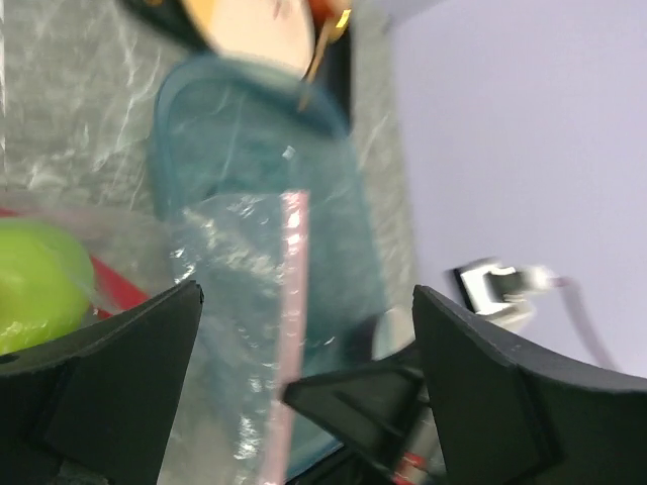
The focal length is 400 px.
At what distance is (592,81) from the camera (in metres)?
0.579

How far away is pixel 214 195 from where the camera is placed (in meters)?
0.402

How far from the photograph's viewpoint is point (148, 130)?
1.170 feet

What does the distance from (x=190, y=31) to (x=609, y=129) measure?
1.894ft

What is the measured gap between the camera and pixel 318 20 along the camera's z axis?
0.563 meters

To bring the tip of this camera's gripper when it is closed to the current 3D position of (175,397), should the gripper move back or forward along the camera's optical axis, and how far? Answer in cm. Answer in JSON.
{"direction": "back", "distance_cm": 2.3}

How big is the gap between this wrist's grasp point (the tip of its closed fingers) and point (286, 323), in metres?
0.128

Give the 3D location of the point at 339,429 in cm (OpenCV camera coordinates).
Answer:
(1.1, 11.9, 25.4)

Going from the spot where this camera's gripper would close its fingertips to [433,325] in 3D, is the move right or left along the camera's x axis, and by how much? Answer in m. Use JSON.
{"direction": "right", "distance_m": 0.041}

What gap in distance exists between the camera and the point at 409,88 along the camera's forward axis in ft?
2.531

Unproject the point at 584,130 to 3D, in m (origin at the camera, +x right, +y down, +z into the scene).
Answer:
(0.393, -0.171, 0.586)

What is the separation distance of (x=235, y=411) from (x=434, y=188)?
1.939ft

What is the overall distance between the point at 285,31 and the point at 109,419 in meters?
0.527

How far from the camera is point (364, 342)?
0.560 meters

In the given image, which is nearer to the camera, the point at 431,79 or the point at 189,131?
the point at 189,131

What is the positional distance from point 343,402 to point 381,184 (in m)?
0.466

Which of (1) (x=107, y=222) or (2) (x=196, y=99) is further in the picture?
(2) (x=196, y=99)

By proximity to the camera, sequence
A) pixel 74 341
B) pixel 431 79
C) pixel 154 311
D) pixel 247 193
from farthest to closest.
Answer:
pixel 431 79
pixel 247 193
pixel 154 311
pixel 74 341

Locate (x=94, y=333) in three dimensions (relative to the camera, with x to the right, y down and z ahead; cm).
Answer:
(-5.3, 2.1, 9.2)

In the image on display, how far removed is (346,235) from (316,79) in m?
0.228

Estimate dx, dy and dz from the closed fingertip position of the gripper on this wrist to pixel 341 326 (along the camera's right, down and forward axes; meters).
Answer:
(0.031, 0.091, 0.377)

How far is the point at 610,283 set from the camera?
1.856 feet

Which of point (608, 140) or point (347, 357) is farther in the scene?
point (608, 140)

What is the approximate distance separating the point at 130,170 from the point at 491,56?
2.039ft

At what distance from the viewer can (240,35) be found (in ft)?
1.470

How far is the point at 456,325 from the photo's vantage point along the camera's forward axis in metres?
0.104

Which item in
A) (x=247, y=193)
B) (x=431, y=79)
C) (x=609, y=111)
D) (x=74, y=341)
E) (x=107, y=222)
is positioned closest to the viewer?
(x=74, y=341)
